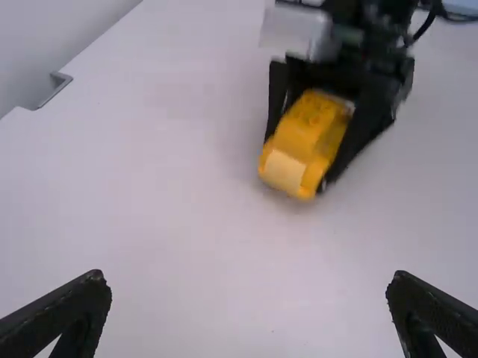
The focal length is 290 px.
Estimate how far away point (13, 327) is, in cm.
5.9
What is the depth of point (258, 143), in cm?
30.4
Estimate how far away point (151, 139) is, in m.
0.310
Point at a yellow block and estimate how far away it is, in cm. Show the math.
Position in the image: (299, 153)
Edges: (280, 189), (327, 95)
Size in pixels = sqrt((327 - 280)^2 + (189 - 95)^2) = 105 px
Actual size ≈ 8.4 cm
Distance from the camera = focal length * actual size / size in pixels = 290 * 8.4 / 105 = 23.2 cm
